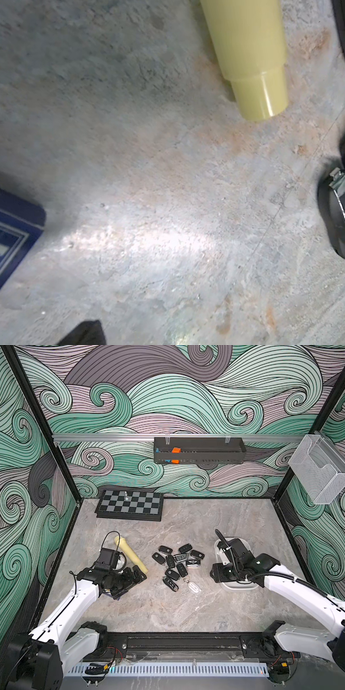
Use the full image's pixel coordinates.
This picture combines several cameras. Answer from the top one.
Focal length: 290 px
For point (189, 102) versus point (66, 52), closer to the camera is point (66, 52).
As far as I can tell, point (25, 321) is 5.5 inches from the camera.
Point (165, 54) lies at roughly 5.0 inches from the camera.
Between point (61, 236) and point (232, 304), the one that comes first in depth is point (61, 236).
